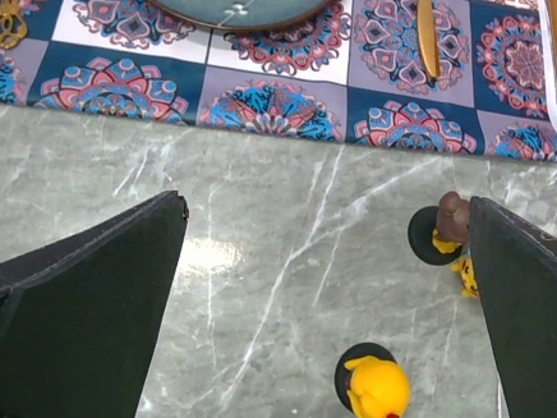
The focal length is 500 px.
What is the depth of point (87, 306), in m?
0.09
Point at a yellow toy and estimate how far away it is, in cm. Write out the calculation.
Location: (371, 382)
Opposite edges: (349, 409), (395, 363)
Apparent size = sqrt((395 - 349)^2 + (409 - 363)^2) = 65 px
Real size ≈ 4.1 cm
Depth = focal length * real size / apparent size = 500 * 4.1 / 65 = 31.5 cm
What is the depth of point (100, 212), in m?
0.35
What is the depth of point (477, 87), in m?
0.45
